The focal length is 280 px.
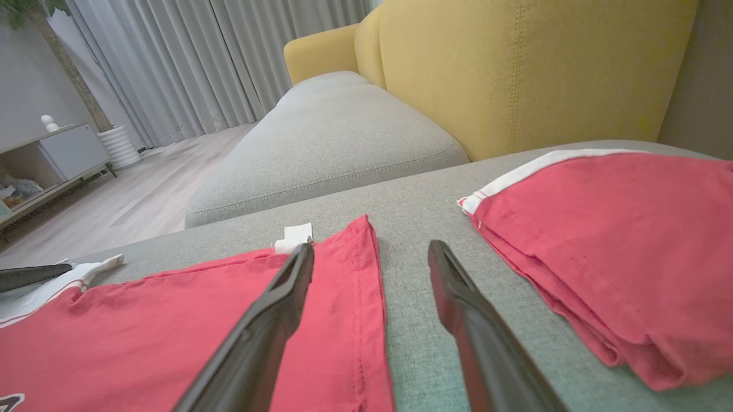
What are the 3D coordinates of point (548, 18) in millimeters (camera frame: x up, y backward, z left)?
(273, -353, -235)

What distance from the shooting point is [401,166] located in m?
0.487

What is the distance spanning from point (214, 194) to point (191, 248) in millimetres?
258

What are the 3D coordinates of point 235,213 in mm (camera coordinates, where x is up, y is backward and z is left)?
(27, -489, 228)

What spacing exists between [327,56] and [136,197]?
1.785 m

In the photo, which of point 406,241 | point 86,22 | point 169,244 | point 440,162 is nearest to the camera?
point 406,241

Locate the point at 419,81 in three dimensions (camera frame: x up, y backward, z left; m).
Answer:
(0.413, -0.786, -0.147)

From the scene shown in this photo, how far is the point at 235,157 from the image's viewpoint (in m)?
0.634

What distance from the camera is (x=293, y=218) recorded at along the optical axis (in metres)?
0.296

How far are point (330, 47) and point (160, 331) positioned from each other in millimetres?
2644

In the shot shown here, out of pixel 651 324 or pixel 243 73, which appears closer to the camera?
pixel 651 324

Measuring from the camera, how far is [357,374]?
5.15 inches

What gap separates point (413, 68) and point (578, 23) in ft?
1.748

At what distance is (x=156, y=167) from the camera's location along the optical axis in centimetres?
241.7

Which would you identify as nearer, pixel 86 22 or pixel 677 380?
pixel 677 380

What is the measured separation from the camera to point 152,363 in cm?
15.7

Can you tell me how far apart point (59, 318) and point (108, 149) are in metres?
3.231

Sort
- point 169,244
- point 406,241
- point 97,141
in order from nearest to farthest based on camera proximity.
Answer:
point 406,241, point 169,244, point 97,141

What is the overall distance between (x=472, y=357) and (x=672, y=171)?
21.9 centimetres

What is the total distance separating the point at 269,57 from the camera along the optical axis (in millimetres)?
3020

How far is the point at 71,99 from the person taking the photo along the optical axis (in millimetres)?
2406

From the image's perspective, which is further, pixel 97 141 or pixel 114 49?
pixel 114 49

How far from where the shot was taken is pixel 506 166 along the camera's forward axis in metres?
0.317
